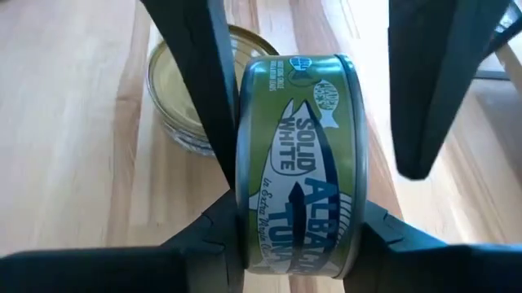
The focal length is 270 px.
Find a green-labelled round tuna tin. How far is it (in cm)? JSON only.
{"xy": [302, 159], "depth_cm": 6.6}
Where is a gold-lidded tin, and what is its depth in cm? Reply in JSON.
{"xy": [250, 47], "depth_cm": 17.2}
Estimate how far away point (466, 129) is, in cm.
23.4
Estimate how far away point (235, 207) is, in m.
0.079
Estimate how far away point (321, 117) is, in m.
0.069
